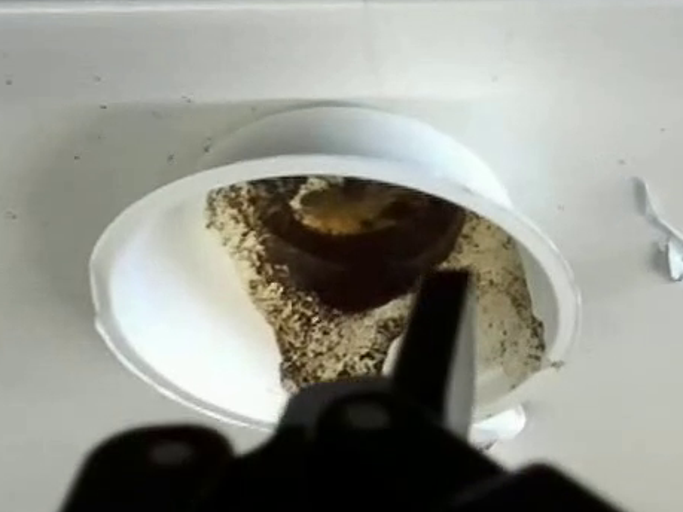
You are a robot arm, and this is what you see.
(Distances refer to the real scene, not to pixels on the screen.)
For the log: distance between the spot at column 143, row 264 and the spot at column 195, row 405? Use a full sentence. -> The spot at column 143, row 264 and the spot at column 195, row 405 are 6 centimeters apart.
What's the z-distance of the spot at column 143, row 264 from the camera? Use a full sentence. -> As far as I can tell, the spot at column 143, row 264 is 37 centimeters from the camera.
The spot at column 237, row 204 is how far from the camera? Use a full sentence. -> The spot at column 237, row 204 sits 39 centimeters from the camera.
Quick one: depth of the spot at column 191, row 204? Use a full sentence. -> The spot at column 191, row 204 is at a depth of 38 centimeters.
how far away is the spot at column 189, row 61 from the spot at column 140, row 185
Use a full sentence. -> The vector from the spot at column 140, row 185 to the spot at column 189, row 61 has a length of 6 centimeters.
Find the depth of the spot at column 598, row 423. Use a full sentence. -> In camera coordinates, the spot at column 598, row 423 has a depth of 50 centimeters.
